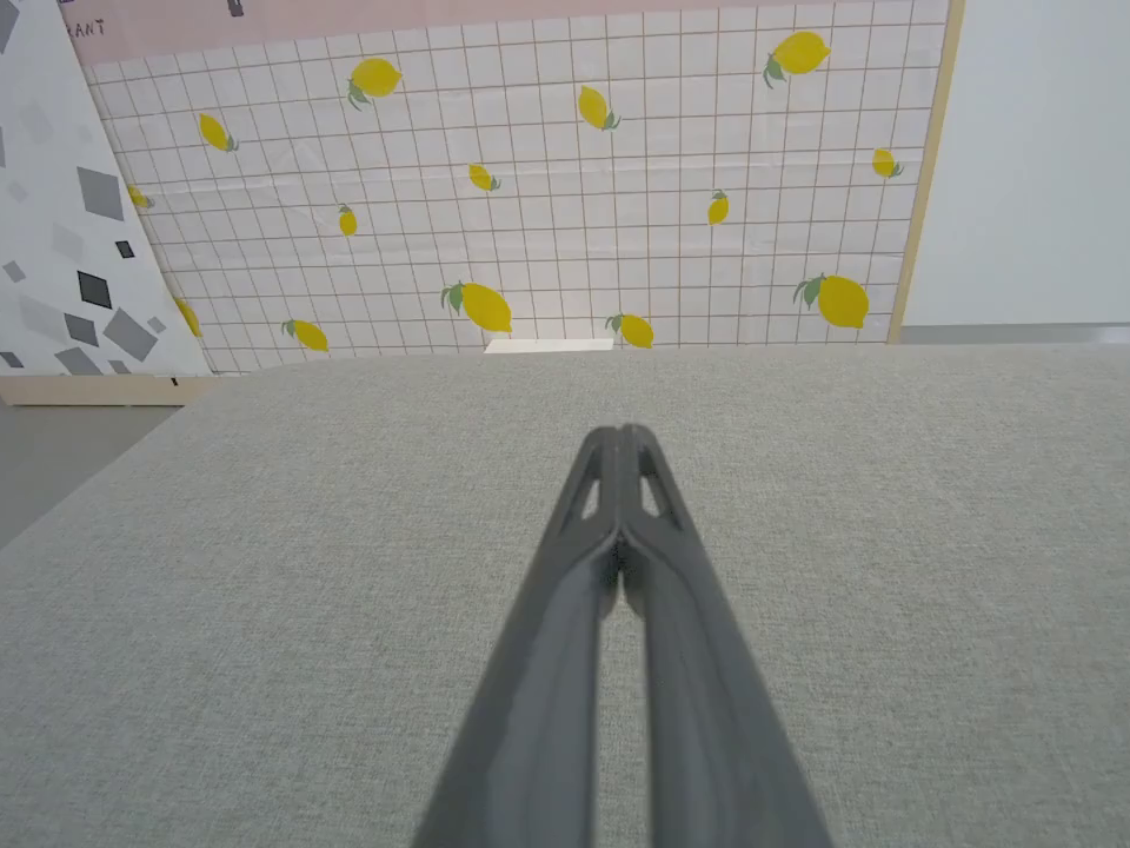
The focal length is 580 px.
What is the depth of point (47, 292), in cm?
108.9
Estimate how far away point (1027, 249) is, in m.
1.032
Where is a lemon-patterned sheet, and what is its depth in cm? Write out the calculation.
Location: (627, 178)
Opposite edges: (140, 208), (921, 169)
Size in pixels = sqrt((921 - 140)^2 + (208 - 169)^2) = 782 px
Real size ≈ 126.2 cm
Depth = focal length * real size / size in pixels = 580 * 126.2 / 782 = 93.6 cm
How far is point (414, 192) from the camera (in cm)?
90.6
